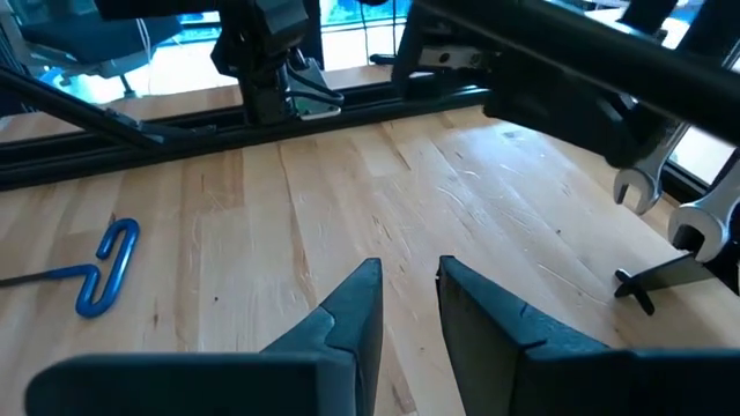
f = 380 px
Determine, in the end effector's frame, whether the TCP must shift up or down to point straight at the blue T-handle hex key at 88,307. down
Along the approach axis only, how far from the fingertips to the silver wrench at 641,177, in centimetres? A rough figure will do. 12
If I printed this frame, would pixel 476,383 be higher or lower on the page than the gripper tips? lower
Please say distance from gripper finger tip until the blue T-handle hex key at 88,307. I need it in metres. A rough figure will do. 0.30
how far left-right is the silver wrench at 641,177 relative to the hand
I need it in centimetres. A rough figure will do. right 15
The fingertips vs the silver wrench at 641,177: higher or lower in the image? lower
